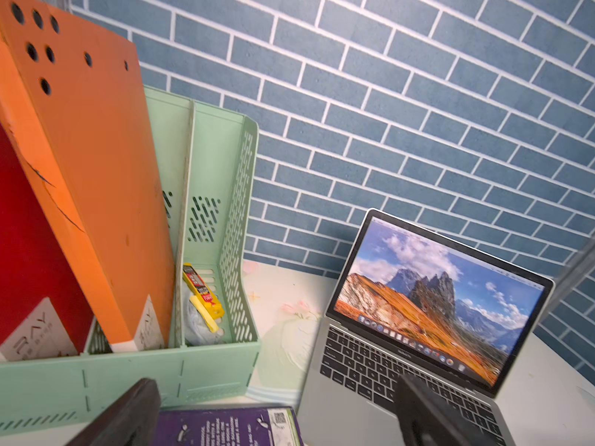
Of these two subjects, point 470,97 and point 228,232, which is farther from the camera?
point 470,97

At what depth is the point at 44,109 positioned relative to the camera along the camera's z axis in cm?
13.1

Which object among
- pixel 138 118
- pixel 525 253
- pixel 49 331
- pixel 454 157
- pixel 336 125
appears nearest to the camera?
pixel 49 331

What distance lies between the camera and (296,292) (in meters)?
0.52

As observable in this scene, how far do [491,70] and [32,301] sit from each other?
0.71 m

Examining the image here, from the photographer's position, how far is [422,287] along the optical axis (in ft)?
1.46

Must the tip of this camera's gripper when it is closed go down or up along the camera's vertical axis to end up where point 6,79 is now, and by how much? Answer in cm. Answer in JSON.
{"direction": "up", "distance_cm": 12.3}

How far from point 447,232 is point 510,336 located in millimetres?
247

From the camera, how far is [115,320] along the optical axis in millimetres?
194

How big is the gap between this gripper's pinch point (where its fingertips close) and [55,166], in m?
0.17

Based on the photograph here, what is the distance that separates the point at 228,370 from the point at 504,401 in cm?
49.8

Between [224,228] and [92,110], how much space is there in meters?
0.30

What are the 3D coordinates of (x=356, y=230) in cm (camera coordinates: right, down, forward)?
(13.2, 2.0, 59.0)

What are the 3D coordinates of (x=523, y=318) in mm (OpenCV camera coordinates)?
(359, 144, 425)

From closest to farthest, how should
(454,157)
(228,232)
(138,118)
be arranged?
1. (138,118)
2. (228,232)
3. (454,157)

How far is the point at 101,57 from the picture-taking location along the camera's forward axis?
20.6 centimetres

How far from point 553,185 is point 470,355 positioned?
17.00 inches

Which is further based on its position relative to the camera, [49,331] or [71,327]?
[71,327]

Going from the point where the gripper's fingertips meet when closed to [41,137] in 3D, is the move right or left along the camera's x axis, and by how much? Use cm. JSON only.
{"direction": "left", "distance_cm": 13.3}

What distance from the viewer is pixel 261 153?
484 millimetres

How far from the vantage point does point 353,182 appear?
0.54 m

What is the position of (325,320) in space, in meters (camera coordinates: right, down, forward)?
(0.050, 0.171, 0.461)

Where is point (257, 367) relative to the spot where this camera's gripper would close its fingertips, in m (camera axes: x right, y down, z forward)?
(-0.049, 0.134, 0.245)

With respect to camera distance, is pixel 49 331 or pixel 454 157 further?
pixel 454 157

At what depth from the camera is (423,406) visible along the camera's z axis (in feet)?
0.24

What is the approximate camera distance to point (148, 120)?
0.34 meters

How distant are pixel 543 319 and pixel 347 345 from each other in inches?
26.37
